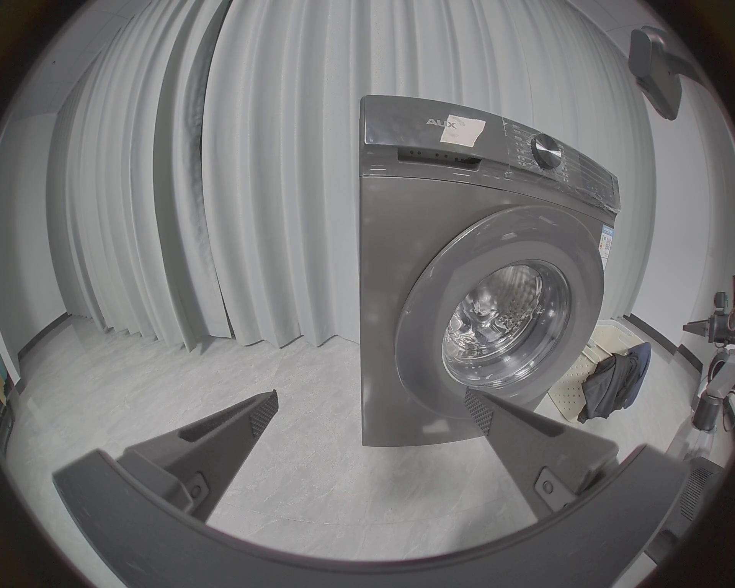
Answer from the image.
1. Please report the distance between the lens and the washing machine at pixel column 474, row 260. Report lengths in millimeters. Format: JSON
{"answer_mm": 265}
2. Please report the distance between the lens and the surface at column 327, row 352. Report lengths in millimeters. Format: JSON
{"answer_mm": 973}
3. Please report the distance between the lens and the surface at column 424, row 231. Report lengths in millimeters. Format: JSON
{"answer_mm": 276}
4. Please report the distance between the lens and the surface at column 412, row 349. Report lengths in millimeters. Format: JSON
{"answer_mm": 326}
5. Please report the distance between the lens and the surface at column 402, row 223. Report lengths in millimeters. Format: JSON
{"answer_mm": 272}
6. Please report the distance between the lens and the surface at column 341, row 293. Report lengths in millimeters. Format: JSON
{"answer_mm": 919}
